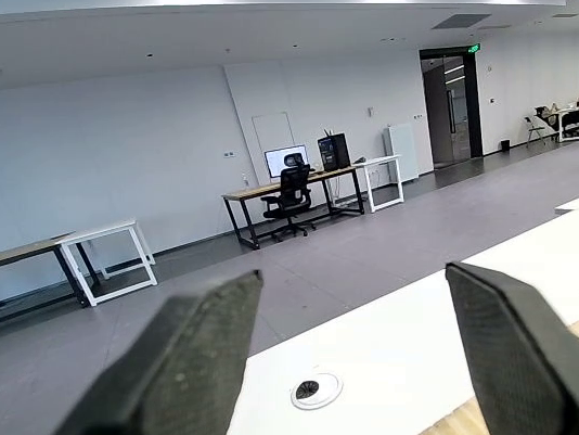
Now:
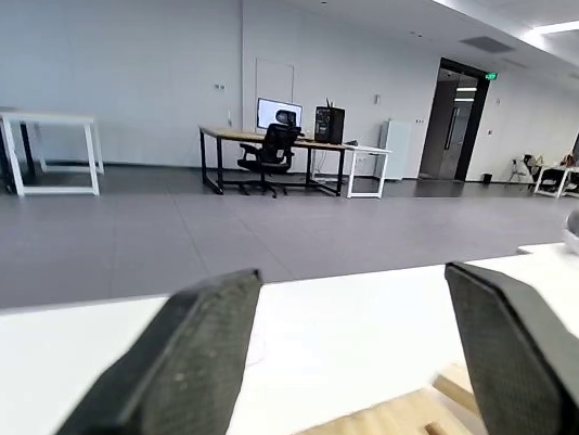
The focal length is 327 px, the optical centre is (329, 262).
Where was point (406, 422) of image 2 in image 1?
hidden
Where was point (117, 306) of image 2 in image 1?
hidden
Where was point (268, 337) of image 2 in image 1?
[339, 372]
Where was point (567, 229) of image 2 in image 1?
out of view
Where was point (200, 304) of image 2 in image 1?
on the gripper
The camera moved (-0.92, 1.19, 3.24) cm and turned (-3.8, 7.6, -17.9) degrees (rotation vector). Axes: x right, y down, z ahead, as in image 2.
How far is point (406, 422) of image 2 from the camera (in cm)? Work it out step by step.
In image 1: hidden, so can't triangulate
Depth by eye ≈ 25.7 cm
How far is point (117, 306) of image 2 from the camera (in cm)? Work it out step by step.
In image 1: hidden, so can't triangulate
Depth by eye ≈ 39.2 cm
